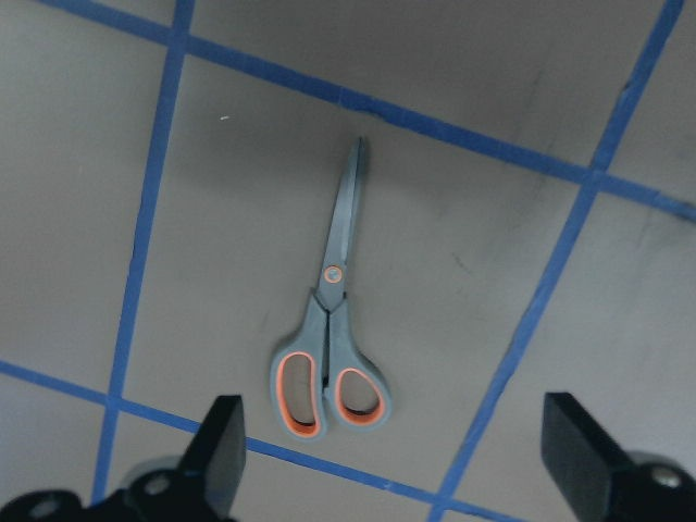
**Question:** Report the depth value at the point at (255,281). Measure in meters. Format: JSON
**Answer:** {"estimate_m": 0.292}

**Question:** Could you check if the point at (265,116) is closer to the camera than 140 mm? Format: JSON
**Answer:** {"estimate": false}

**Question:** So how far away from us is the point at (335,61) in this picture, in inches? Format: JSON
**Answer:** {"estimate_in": 10.0}

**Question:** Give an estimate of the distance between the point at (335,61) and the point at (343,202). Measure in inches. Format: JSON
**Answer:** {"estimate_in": 2.8}

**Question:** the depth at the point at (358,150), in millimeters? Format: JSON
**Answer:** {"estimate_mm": 268}

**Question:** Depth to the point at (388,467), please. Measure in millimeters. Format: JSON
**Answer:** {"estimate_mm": 333}

